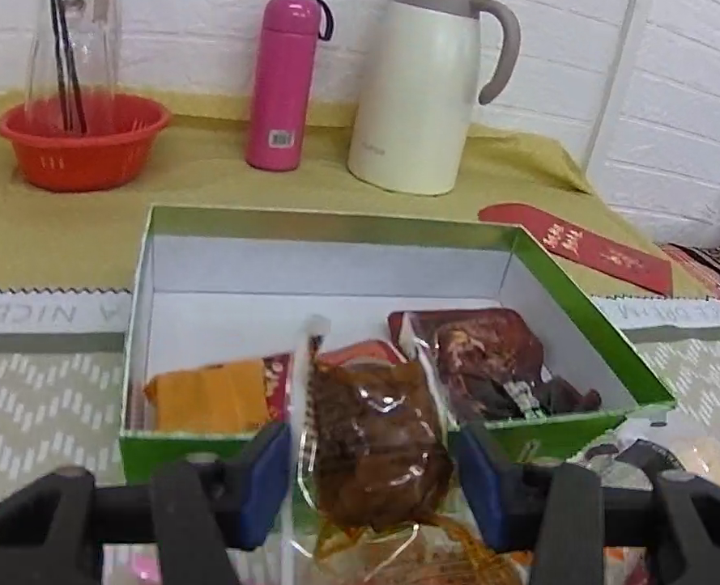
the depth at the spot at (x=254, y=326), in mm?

403 mm from the camera.

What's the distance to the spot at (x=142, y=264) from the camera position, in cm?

I'd estimate 32.5 cm.

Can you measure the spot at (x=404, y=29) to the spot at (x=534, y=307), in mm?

My estimate is 349 mm.

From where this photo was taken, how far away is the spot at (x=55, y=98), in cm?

The camera is 51.8 cm from the spot at (x=55, y=98).

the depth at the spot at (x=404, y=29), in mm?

I'd estimate 604 mm.

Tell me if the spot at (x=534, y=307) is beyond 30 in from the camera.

no

